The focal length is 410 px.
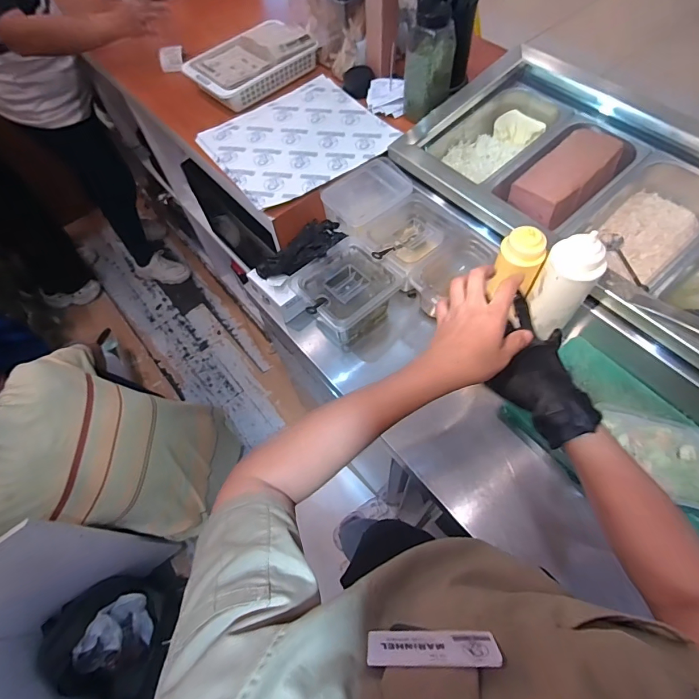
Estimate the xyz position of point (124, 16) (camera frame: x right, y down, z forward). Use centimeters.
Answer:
(-58.0, -86.1, 106.3)

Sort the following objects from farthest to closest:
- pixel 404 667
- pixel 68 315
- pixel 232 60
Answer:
1. pixel 68 315
2. pixel 232 60
3. pixel 404 667

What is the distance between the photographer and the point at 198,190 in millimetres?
1185

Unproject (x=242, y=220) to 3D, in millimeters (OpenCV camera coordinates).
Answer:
(-258, -313, 995)

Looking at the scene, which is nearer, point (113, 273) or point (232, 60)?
point (232, 60)

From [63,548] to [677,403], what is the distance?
125.4 centimetres

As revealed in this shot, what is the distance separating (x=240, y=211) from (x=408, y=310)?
469mm

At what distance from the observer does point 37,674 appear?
0.940 meters

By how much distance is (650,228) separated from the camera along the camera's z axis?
0.794 meters

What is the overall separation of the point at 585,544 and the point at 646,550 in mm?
275

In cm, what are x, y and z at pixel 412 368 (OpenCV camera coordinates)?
(6.3, 1.9, 40.6)

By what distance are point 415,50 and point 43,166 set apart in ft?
5.968

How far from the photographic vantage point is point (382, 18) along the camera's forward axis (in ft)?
2.923

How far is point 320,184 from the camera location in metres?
0.845

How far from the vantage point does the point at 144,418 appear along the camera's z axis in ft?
3.464

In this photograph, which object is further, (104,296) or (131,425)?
(104,296)

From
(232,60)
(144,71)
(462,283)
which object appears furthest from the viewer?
(144,71)

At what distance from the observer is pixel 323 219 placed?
2.974 feet

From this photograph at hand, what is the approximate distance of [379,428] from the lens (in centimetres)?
40.2

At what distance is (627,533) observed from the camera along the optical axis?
38.5 centimetres

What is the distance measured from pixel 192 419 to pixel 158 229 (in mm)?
1349

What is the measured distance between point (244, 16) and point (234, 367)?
1.204 m

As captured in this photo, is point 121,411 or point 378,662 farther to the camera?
point 121,411
